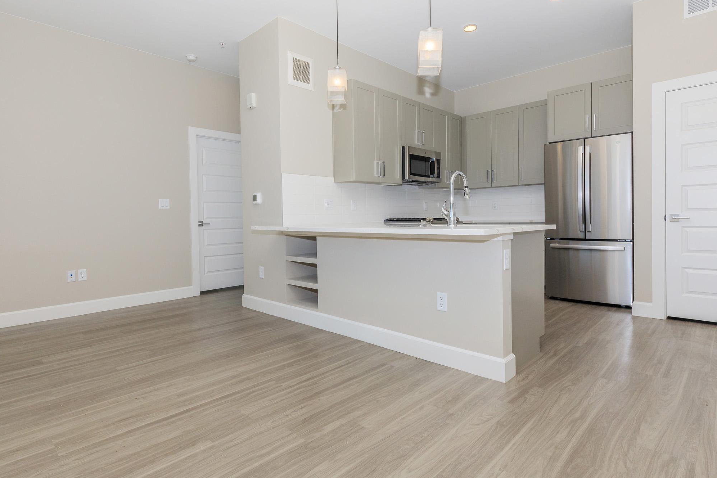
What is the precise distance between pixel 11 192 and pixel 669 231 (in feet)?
19.8

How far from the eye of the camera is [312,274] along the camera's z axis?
4.17 meters

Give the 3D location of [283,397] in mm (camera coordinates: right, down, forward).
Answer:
(-411, 862, 2208)

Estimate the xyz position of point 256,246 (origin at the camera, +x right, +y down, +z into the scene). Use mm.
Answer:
(-1079, 76, 4262)

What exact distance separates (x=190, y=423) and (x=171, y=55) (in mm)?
4319

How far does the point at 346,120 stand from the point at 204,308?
2.55 m

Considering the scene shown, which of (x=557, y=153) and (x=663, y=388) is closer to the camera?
(x=663, y=388)

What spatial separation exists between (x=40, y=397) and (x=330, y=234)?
6.38 ft

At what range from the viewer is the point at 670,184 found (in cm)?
351

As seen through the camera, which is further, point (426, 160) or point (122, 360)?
point (426, 160)

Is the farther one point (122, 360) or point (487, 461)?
point (122, 360)

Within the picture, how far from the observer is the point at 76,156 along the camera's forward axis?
417 centimetres

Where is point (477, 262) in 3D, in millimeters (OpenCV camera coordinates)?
(711, 138, 2402)

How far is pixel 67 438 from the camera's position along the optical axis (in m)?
1.83

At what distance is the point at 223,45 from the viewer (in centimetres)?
442

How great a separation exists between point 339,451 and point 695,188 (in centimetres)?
366

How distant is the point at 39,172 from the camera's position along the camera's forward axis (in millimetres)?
3945

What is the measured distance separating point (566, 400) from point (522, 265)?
83 centimetres

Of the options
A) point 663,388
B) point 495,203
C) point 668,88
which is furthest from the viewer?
point 495,203

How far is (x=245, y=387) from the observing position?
7.71 feet

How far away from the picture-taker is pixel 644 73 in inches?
142

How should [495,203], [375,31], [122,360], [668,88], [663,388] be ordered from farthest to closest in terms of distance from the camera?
[495,203] > [375,31] > [668,88] > [122,360] > [663,388]

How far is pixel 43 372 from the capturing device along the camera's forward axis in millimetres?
2634
